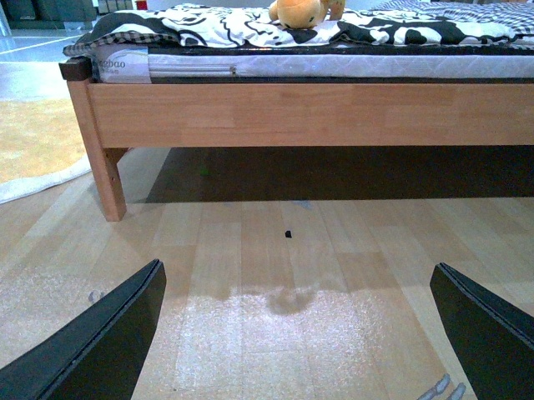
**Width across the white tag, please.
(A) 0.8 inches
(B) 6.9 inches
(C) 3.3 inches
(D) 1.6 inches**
C

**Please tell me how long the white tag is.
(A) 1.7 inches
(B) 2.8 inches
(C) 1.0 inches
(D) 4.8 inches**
D

